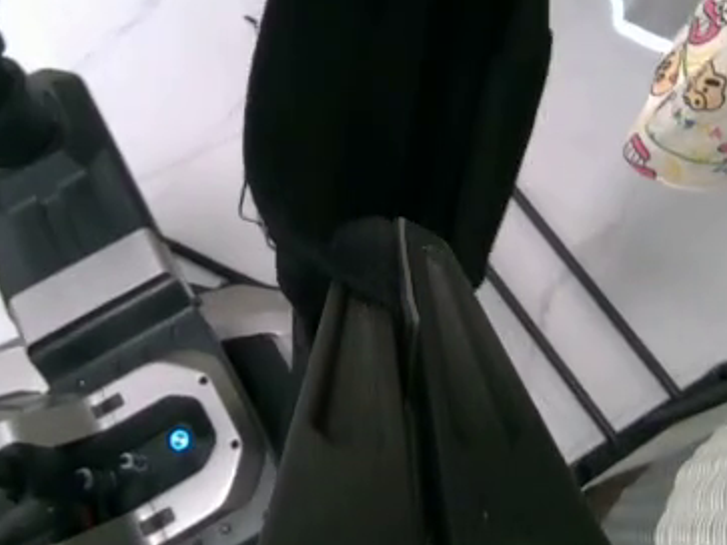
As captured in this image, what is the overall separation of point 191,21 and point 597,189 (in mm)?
880

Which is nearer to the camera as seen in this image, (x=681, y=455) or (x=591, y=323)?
(x=681, y=455)

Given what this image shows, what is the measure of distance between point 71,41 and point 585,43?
1.06 metres

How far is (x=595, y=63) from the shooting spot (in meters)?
1.36

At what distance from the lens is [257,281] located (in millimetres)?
1118

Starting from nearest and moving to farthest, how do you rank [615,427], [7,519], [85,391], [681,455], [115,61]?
[7,519] < [85,391] < [681,455] < [615,427] < [115,61]

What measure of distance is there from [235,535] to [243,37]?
1.07 metres

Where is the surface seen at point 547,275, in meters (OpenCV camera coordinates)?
(0.323, 0.004, 1.169)

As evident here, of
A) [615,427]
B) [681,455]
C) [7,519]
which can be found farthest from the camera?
[615,427]

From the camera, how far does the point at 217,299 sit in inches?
33.87

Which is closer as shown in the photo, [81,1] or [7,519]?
[7,519]

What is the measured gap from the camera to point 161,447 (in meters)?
0.53

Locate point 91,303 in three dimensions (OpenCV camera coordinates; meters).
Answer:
(-0.236, 0.027, 0.554)

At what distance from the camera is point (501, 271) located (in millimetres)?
1167

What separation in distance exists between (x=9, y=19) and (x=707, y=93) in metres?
1.30

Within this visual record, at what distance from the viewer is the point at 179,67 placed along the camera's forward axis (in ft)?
4.19

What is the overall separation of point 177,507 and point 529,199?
914 millimetres

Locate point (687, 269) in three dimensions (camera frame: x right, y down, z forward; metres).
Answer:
(0.580, -0.006, 1.194)

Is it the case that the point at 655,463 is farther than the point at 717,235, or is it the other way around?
the point at 717,235

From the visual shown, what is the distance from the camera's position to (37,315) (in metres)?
0.55

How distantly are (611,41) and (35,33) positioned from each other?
1.20 m

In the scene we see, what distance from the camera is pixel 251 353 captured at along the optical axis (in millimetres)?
838

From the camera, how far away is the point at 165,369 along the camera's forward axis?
537 millimetres
